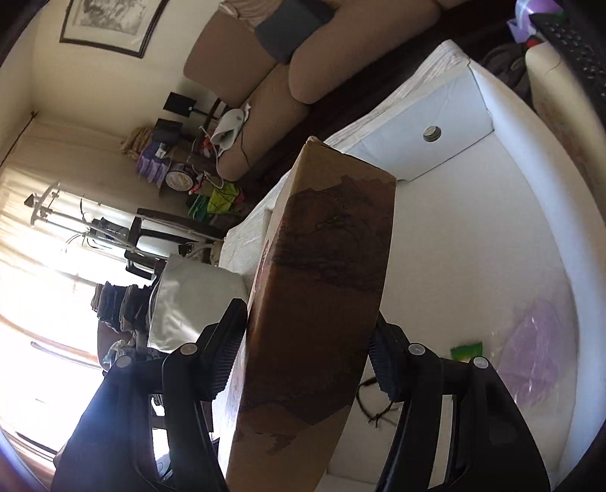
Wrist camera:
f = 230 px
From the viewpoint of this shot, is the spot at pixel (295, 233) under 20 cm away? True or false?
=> true
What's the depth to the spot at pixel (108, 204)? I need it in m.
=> 1.35 m
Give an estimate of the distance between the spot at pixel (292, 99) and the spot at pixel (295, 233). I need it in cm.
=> 87 cm
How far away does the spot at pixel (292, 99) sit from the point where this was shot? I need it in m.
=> 0.76 m
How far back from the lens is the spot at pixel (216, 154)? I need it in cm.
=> 117 cm
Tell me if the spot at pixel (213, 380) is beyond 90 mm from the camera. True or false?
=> false
